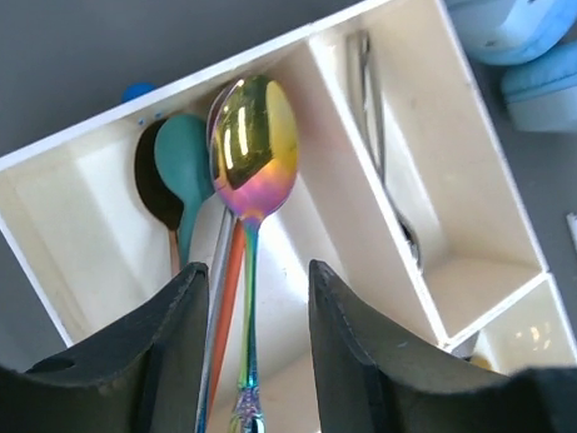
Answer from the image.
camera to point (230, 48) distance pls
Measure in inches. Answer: Estimated at 10.7 inches.
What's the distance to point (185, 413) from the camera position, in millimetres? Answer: Maybe 106 millimetres.
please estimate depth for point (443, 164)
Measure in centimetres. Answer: Point (443, 164) sits about 29.4 centimetres away.
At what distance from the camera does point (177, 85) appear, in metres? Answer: Point (177, 85) sits about 0.191 metres away.
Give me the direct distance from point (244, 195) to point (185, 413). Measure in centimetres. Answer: roughly 12.8 centimetres
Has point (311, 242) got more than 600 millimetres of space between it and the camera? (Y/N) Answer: N.
